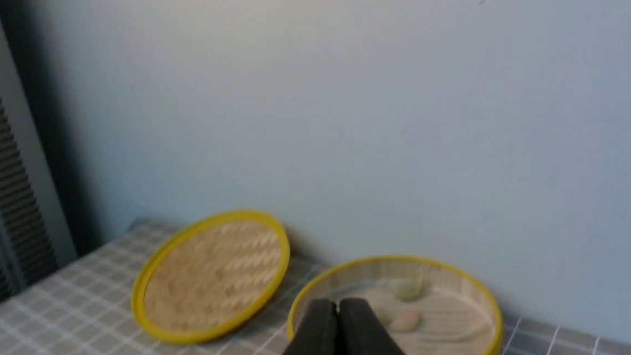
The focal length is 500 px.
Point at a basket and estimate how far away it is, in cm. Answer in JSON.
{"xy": [399, 260], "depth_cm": 73.2}
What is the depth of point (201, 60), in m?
0.828
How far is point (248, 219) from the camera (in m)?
0.924
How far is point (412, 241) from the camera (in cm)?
74.5
